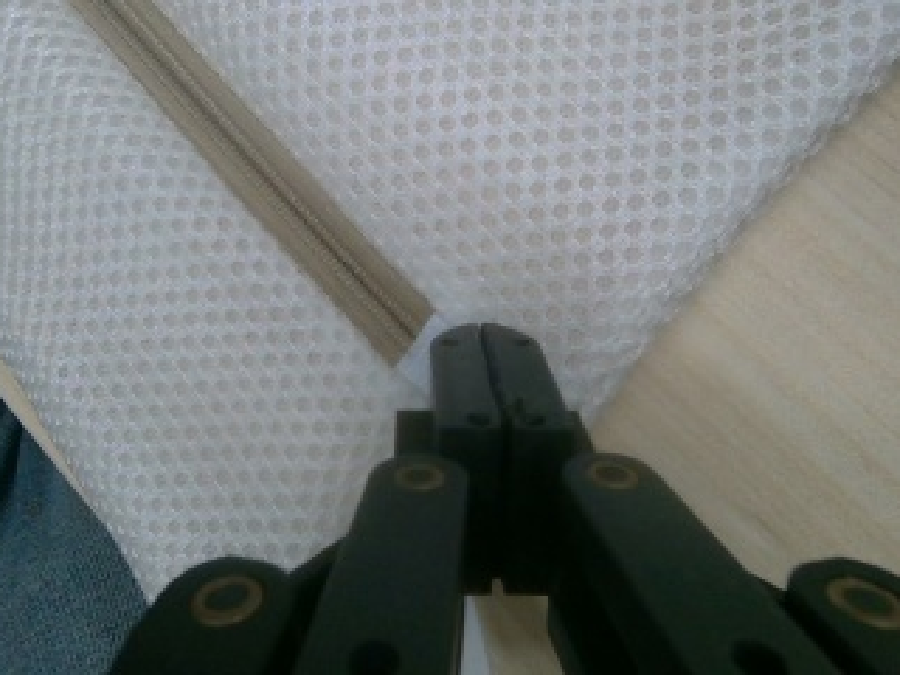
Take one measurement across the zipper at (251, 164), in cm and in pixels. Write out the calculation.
Real span ≈ 1.3 cm
Edge pixels: (230, 185), (278, 141)
Span in pixels = √((278 - 230)² + (185 - 141)²) = 65 px
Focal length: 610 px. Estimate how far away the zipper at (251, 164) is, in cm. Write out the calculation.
Distance from the camera = focal length × real span / span in pixels = 610 × 1.3 / 65 = 12.2 cm
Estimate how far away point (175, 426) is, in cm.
11.9
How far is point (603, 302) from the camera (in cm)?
9.2
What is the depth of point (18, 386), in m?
0.132
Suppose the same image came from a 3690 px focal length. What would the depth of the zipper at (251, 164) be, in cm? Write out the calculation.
Distance from the camera = focal length × real span / span in pixels = 3690 × 1.3 / 65 = 73.8 cm
